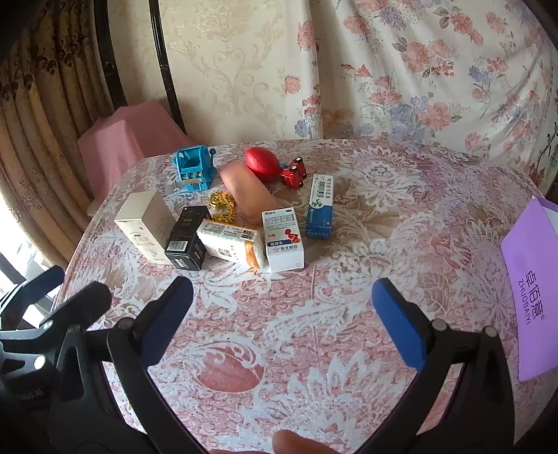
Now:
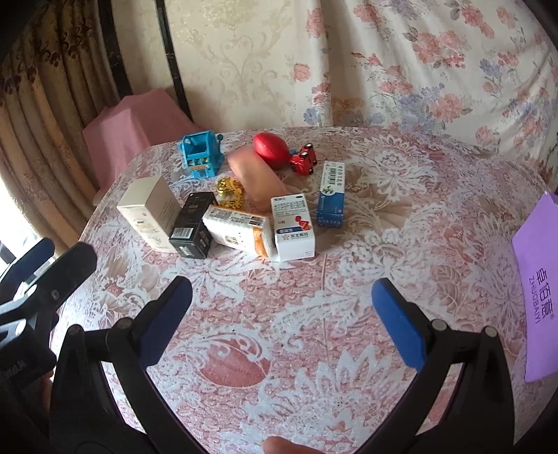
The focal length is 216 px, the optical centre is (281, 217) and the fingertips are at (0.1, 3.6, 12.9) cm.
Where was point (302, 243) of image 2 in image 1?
[292, 255]
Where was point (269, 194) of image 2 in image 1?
[260, 208]
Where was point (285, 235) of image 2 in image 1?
[275, 248]
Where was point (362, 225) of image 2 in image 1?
[350, 236]
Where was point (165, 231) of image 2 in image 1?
[161, 244]
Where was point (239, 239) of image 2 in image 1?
[231, 252]
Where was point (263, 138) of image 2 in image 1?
[254, 153]
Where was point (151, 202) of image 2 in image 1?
[147, 216]
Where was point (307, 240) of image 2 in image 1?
[297, 252]
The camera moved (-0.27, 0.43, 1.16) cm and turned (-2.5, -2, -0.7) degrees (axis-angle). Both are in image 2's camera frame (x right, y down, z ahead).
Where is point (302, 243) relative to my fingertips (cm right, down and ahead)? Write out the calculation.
In image 1: (292, 255)
Lens distortion: small
Corrected for the turn = (292, 255) rotated by (2.5, 2, 0.7) degrees = (299, 246)
Shift in x = 299 - 302 = -3 px, too small to triangulate
Depth by eye ≈ 21.9 cm
Right of the camera = (x - centre x) * depth / focal length = (302 - 281) * 21.9 / 216 = 2.1 cm
Down from the camera = (y - centre y) * depth / focal length = (243 - 217) * 21.9 / 216 = 2.6 cm
Offset = (right, down, depth) - fingertips = (2.1, 2.6, 21.9) - (0.1, 3.6, 12.9) = (2.0, -1.0, 9.0) cm
Between the fingers? no
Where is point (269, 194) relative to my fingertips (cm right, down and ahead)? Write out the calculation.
In image 1: (260, 208)
Lens distortion: small
Corrected for the turn = (260, 208) rotated by (2.5, 2, 0.7) degrees = (268, 198)
Shift in y = 198 - 194 = 4 px, too small to triangulate
Depth by eye ≈ 28.0 cm
Right of the camera = (x - centre x) * depth / focal length = (269 - 281) * 28.0 / 216 = -1.6 cm
Down from the camera = (y - centre y) * depth / focal length = (194 - 217) * 28.0 / 216 = -3.0 cm
Offset = (right, down, depth) - fingertips = (-1.6, -3.0, 28.0) - (0.1, 3.6, 12.9) = (-1.7, -6.6, 15.1) cm
Between the fingers? no
